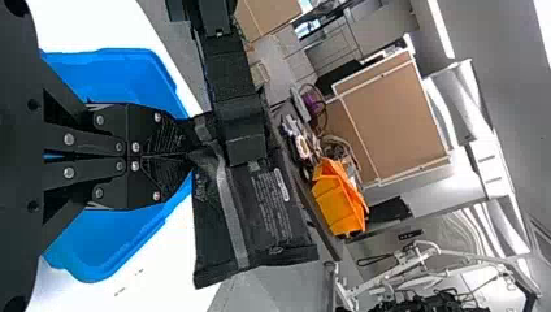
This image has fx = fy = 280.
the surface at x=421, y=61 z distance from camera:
16.3 feet
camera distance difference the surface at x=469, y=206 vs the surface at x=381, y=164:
2.6 feet
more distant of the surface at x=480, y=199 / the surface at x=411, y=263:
the surface at x=480, y=199
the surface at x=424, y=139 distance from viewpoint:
10.4 feet
